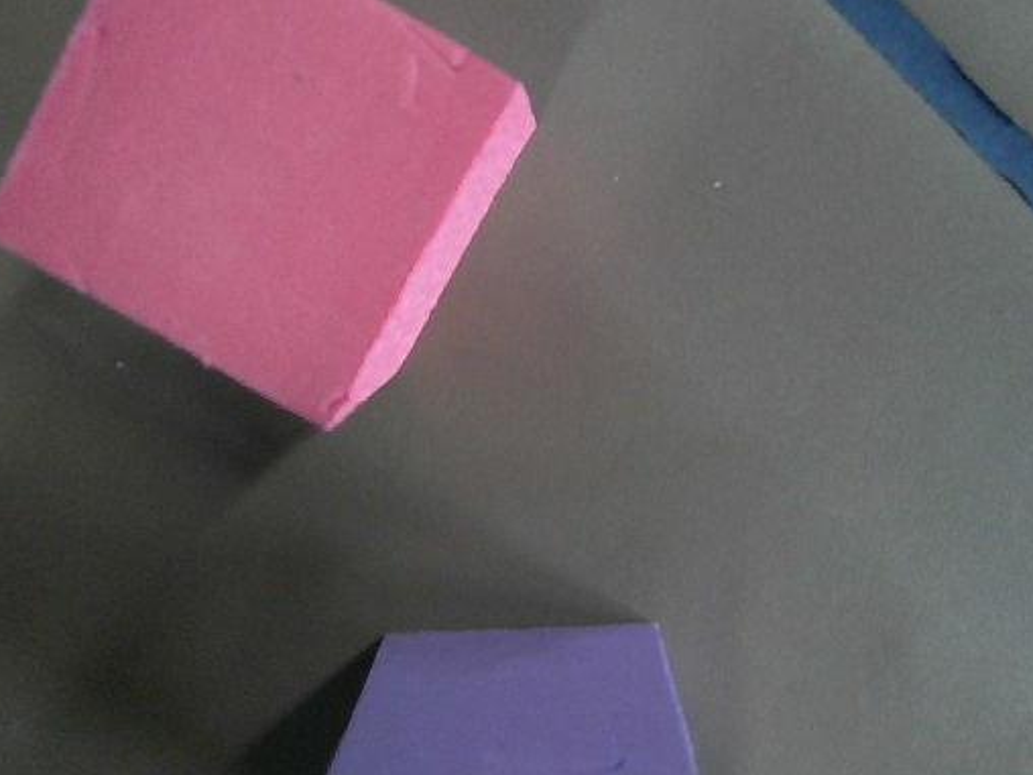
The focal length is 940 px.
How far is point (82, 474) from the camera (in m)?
0.20
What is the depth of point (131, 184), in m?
0.14
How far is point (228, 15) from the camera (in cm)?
13.6
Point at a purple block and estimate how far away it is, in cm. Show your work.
Position in the image: (501, 719)
Opposite edges: (352, 718), (682, 718)
Size in the image = 682 - 352 = 330 px
True size ≈ 5.9 cm
Depth = focal length * true size / size in the image = 940 * 5.9 / 330 = 16.8 cm
